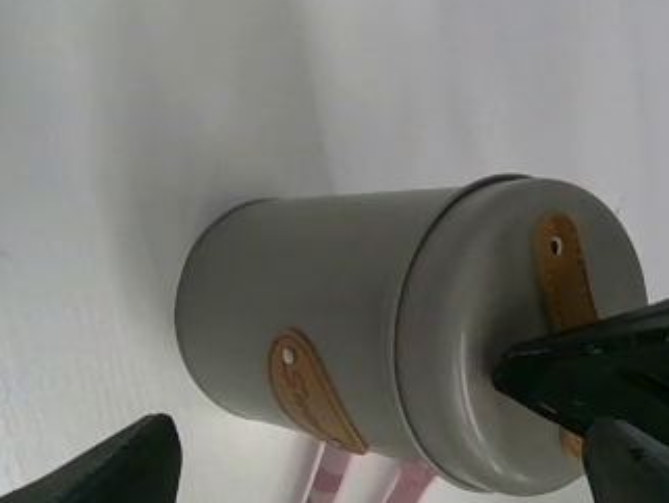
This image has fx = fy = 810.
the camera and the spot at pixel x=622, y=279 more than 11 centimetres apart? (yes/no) yes
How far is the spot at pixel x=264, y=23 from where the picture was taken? 38.6 centimetres
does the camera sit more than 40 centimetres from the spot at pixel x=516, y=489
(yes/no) no
